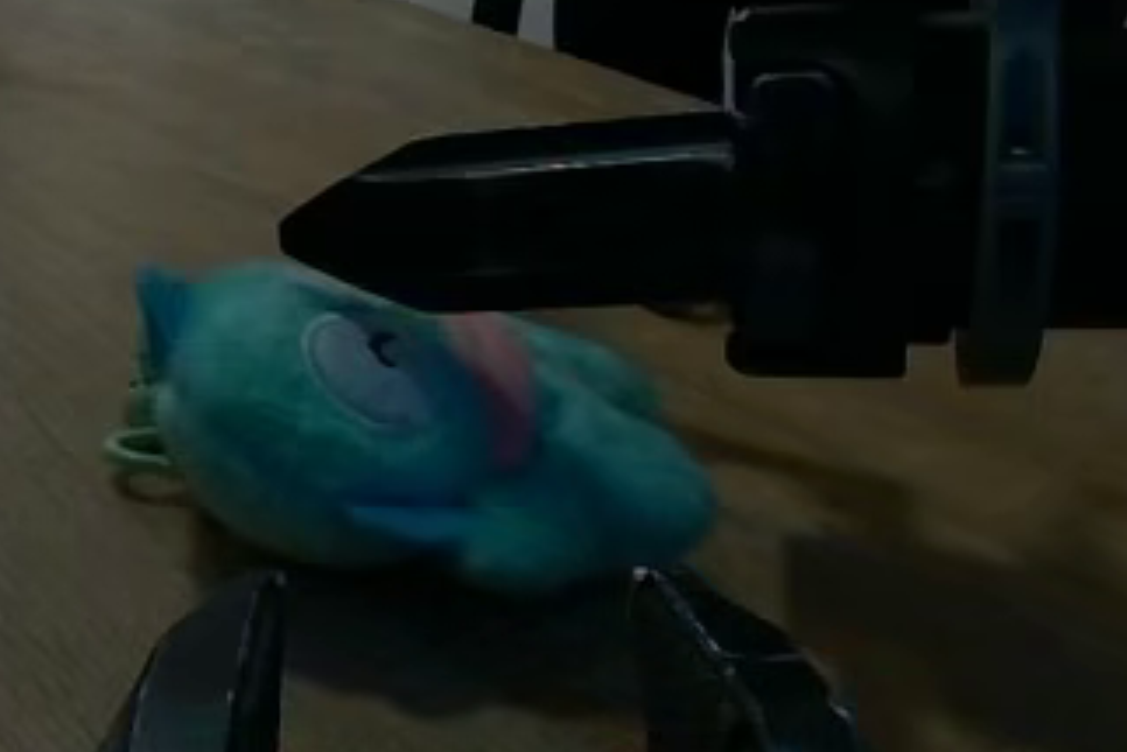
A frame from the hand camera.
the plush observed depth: 22.9cm
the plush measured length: 10.4cm
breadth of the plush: 4.5cm
